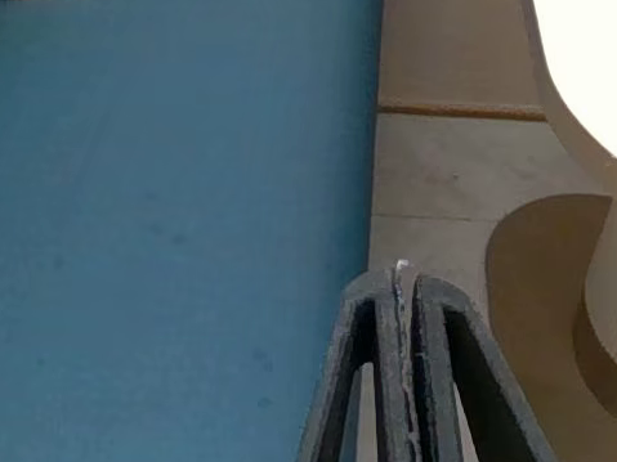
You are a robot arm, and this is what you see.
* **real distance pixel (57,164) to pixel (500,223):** 79 cm
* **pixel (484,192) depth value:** 146 cm
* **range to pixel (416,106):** 167 cm
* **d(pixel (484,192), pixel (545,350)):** 36 cm
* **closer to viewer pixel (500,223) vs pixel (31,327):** pixel (31,327)
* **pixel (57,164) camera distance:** 87 cm
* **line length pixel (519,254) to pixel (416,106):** 45 cm
